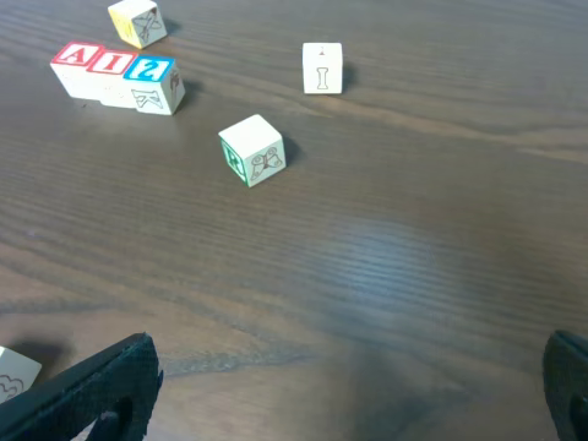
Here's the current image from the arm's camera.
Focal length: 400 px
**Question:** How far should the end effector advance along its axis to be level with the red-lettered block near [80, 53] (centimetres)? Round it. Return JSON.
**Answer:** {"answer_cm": 25}

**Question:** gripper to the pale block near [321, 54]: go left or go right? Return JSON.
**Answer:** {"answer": "left"}

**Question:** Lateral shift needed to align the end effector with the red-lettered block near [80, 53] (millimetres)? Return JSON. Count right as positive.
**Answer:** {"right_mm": -200}

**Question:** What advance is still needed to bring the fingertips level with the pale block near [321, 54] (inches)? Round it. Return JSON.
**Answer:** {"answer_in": 10}

